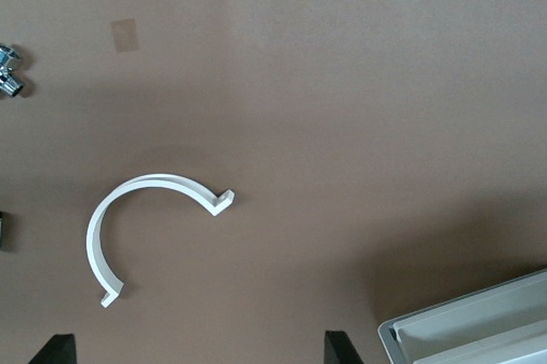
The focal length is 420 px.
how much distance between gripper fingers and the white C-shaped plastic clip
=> Around 28.0 centimetres, I'd say.
